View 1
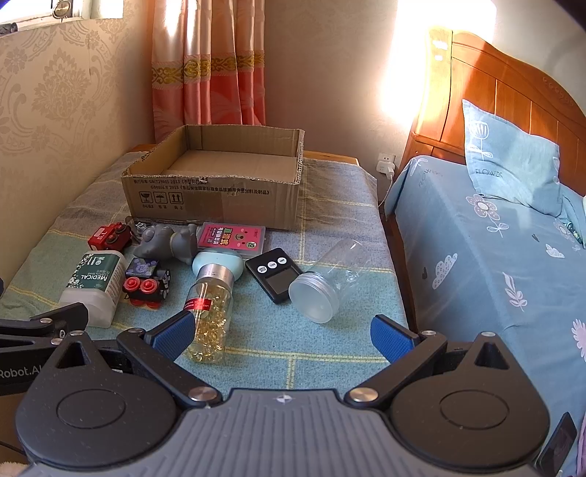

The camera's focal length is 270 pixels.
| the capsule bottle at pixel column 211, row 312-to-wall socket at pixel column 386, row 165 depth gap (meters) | 0.995 |
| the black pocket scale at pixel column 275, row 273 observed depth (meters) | 0.316 |
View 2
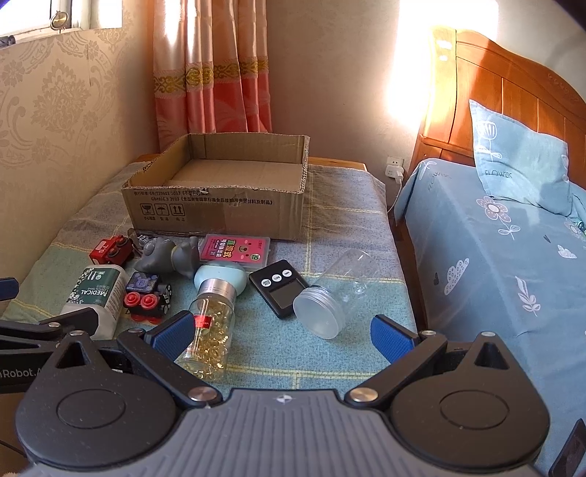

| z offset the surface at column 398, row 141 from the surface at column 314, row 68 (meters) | 0.175 |
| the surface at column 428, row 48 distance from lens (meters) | 0.762 |
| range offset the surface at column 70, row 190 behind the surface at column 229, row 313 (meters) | 0.155 |
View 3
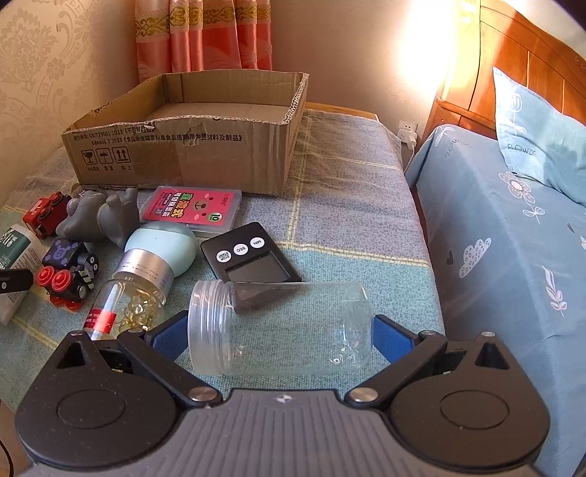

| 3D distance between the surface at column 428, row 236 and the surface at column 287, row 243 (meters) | 0.758 |
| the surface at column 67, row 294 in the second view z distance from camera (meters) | 0.280 |
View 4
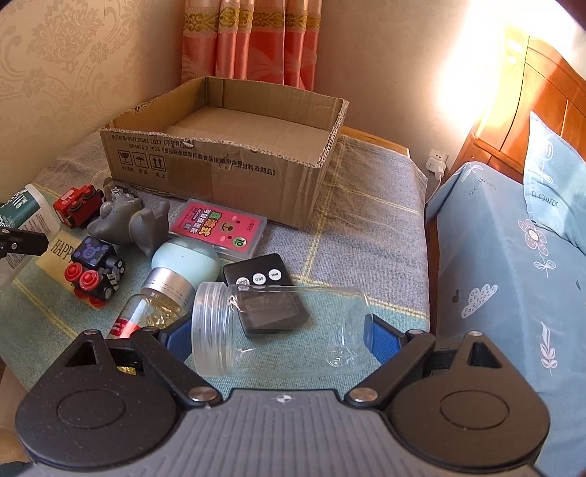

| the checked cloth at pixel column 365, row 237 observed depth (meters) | 0.281 |
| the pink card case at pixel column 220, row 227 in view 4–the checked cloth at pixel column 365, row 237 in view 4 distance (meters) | 0.150 |
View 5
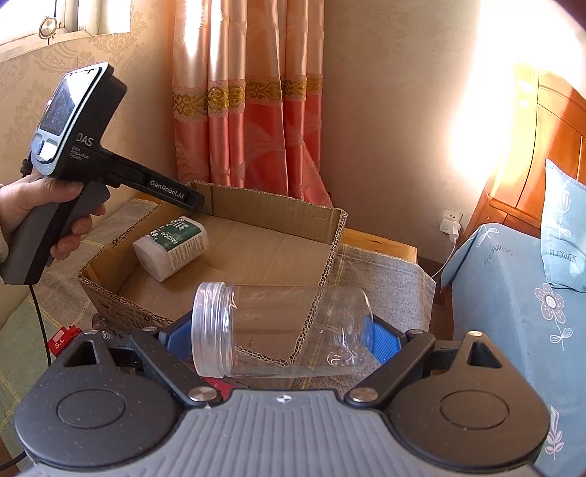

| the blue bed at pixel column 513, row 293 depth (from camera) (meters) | 0.505 |
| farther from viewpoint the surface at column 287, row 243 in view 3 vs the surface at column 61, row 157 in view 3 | surface at column 61, row 157 in view 3 |
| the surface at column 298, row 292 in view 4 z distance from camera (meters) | 0.143 |
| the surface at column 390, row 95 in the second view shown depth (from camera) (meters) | 1.014 |
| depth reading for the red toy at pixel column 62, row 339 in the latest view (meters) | 0.230 |
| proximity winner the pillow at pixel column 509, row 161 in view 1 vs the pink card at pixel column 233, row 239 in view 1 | pink card |
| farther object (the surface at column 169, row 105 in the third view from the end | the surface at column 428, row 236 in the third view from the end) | surface at column 428, row 236 in the third view from the end |
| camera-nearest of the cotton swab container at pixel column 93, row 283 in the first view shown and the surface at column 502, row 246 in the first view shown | cotton swab container at pixel column 93, row 283 in the first view shown |
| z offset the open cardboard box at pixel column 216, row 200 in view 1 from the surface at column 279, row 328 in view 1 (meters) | 0.077 |
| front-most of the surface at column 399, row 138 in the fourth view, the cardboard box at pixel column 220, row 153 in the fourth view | cardboard box at pixel column 220, row 153 in the fourth view |
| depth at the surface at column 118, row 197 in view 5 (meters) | 0.488 |
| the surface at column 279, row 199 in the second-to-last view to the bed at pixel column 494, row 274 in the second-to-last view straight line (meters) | 0.580 |
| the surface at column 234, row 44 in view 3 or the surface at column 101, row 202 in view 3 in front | surface at column 101, row 202 in view 3 |
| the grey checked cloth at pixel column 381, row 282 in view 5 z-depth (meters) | 0.372 |
